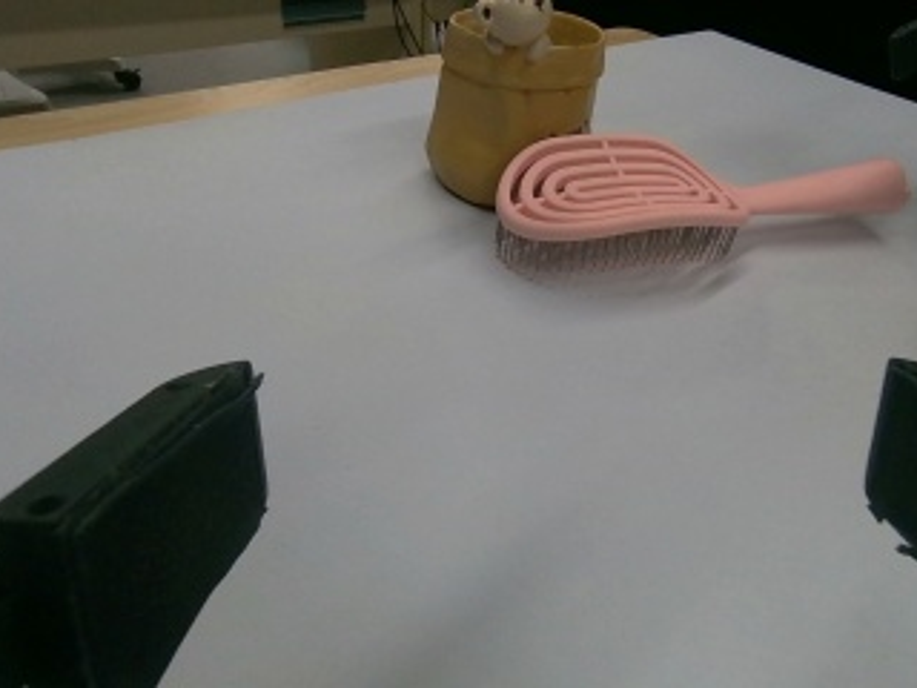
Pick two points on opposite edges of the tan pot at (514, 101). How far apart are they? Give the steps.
True size ≈ 7.2 cm
Edge pixels: (440, 95), (587, 120)
Size in the image = √((587 − 440)² + (120 − 95)²) = 149 px
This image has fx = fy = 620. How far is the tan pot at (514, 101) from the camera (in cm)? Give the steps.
Distance = focal length × true size / size in the image = 620 × 7.2 / 149 = 30.0 cm
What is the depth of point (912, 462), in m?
0.074
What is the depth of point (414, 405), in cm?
20.9
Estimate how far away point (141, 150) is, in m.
0.324
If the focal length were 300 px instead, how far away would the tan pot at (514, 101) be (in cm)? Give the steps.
Distance = focal length × true size / size in the image = 300 × 7.2 / 149 = 14.5 cm
